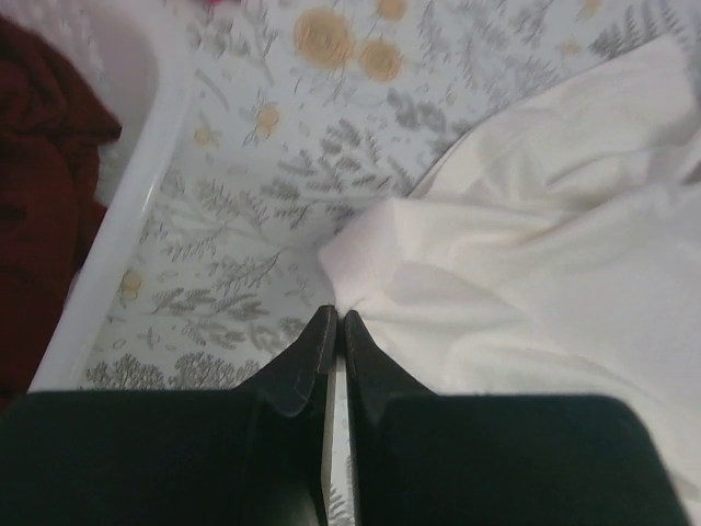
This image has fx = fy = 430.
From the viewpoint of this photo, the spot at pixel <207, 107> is 26.3 cm away.
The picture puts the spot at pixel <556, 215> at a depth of 30.3 cm.
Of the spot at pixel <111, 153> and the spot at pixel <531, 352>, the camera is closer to the spot at pixel <111, 153>.
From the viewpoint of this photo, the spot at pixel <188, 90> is 16.4 cm away.
